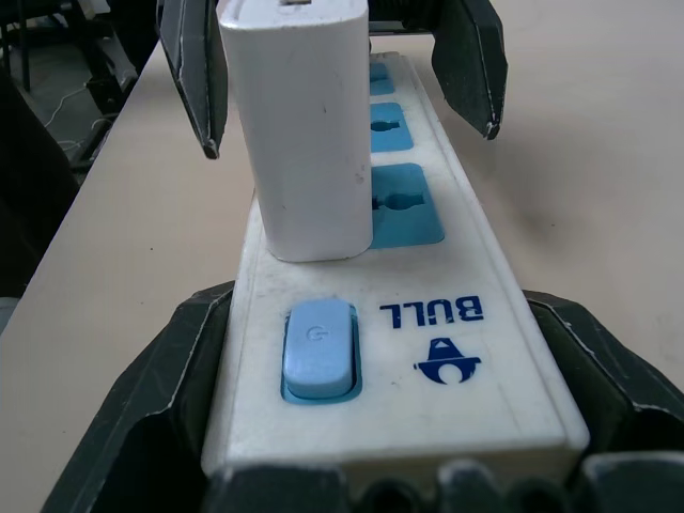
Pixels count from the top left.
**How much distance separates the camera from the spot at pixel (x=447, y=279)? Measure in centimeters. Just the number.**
7.9

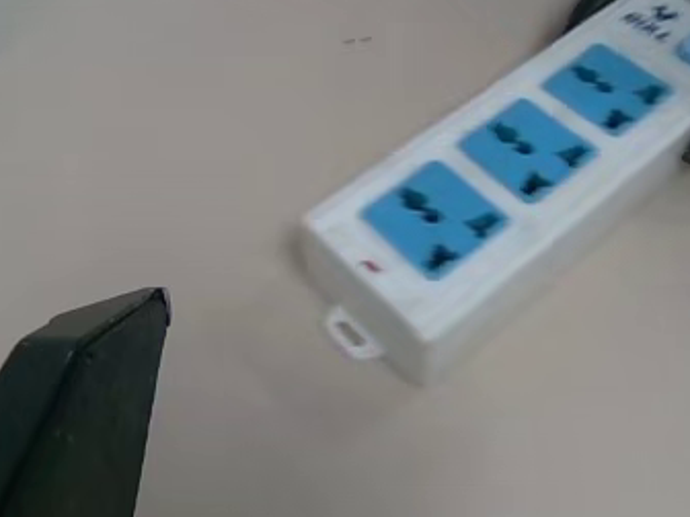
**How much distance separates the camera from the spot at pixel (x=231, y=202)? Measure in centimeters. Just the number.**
28.6

